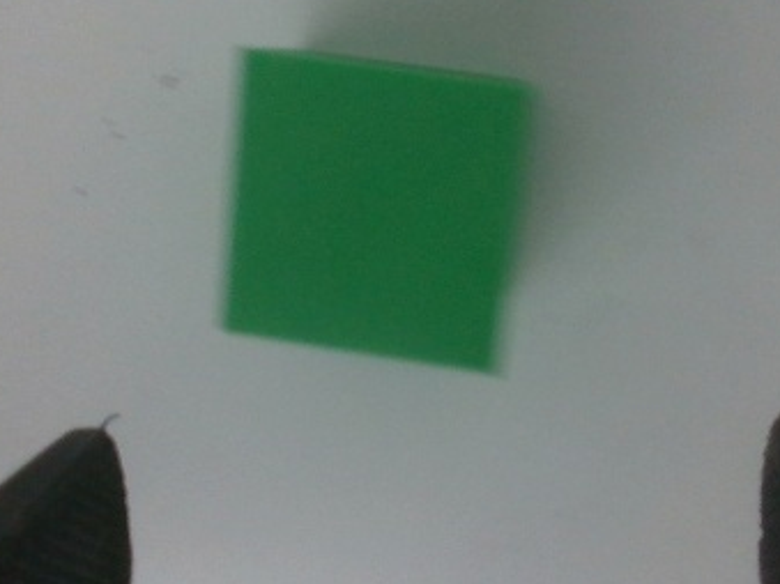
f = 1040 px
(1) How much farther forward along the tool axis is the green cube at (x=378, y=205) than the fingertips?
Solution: Approx. 0.073 metres.
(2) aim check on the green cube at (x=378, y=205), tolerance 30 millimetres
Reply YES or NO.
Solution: YES.
